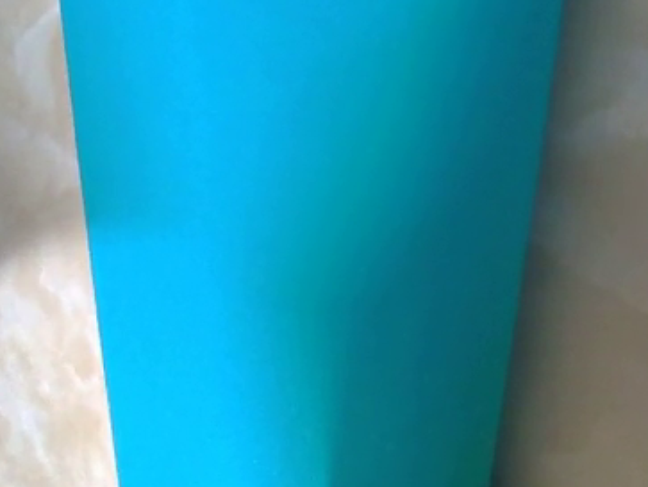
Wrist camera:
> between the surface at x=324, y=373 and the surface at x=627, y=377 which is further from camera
the surface at x=324, y=373
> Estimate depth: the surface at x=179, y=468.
5.4 inches
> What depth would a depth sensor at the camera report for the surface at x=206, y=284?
4.4 inches
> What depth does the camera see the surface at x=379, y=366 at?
3.6 inches
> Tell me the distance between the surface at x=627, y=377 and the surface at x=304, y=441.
2.0 inches
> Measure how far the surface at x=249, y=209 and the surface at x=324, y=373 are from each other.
1.0 inches
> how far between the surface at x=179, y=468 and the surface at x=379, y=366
2.5 inches
